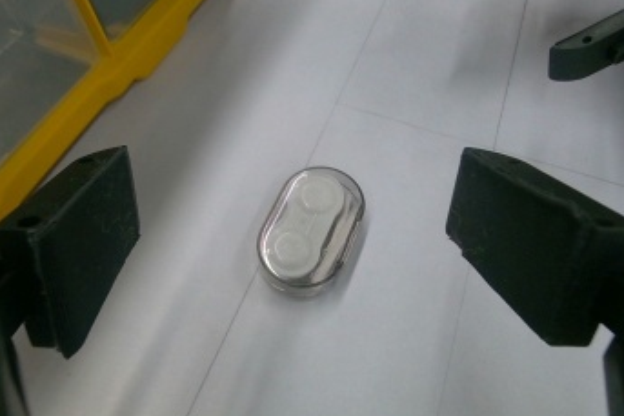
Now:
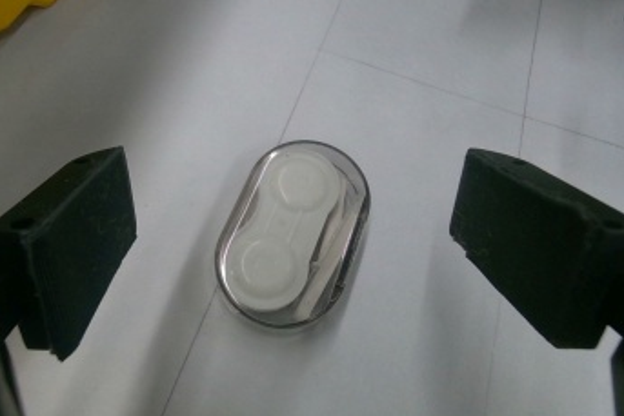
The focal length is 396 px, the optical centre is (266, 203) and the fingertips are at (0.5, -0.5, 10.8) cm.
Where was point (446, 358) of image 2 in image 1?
[423, 321]
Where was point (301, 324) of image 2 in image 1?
[314, 285]
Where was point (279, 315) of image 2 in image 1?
[299, 280]
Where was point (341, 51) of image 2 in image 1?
[352, 104]
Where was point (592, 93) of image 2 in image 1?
[552, 131]
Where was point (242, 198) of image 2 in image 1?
[276, 205]
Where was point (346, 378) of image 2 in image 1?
[347, 330]
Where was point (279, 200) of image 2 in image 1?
[301, 206]
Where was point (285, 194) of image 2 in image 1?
[306, 202]
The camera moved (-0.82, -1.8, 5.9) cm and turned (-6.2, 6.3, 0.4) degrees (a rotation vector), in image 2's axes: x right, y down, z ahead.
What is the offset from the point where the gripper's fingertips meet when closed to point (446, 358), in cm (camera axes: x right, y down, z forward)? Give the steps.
Same point in image 1: (423, 321)
Lens distortion: small
Without the rotation = (423, 321) rotated by (6.2, -6.3, -0.4) degrees = (372, 271)
Shift in y = 271 - 358 = -87 px
Pixels from centre = 271 - 203 = 68 px
Depth = (focal length * move down - pixels from centre * move ahead) / shift = (396 * (-1.8) - 68 * 5.9) / (-87) = (-712.8 - 401.2) / (-87) = -1114 / (-87) = 12.8 cm
Right of the camera = (x - centre x) * depth / focal length = (446 - 266) * 12.8 / 396 = 5.8 cm
Down from the camera = (y - centre y) * depth / focal length = (358 - 203) * 12.8 / 396 = 5.0 cm
From the fingertips = (right, down, depth) - fingertips = (5.8, 5.0, 12.8) - (0.5, -0.5, 10.8) = (5.3, 5.5, 2.0) cm
Is that point where the fingertips would close? no
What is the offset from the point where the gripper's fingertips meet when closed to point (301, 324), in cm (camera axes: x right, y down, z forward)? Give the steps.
Same point in image 1: (314, 285)
Lens distortion: small
Without the rotation = (314, 285) rotated by (6.2, -6.3, -0.4) degrees = (270, 240)
Shift in y = 240 - 324 = -84 px
Pixels from centre = 240 - 203 = 37 px
Depth = (focal length * move down - pixels from centre * move ahead) / shift = (396 * (-1.8) - 37 * 5.9) / (-84) = (-712.8 - 218.3) / (-84) = -931.1 / (-84) = 11.1 cm
Right of the camera = (x - centre x) * depth / focal length = (301 - 266) * 11.1 / 396 = 1.0 cm
Down from the camera = (y - centre y) * depth / focal length = (324 - 203) * 11.1 / 396 = 3.4 cm
From the fingertips = (right, down, depth) - fingertips = (1.0, 3.4, 11.1) - (0.5, -0.5, 10.8) = (0.5, 3.9, 0.3) cm
Is that point where the fingertips would close? no
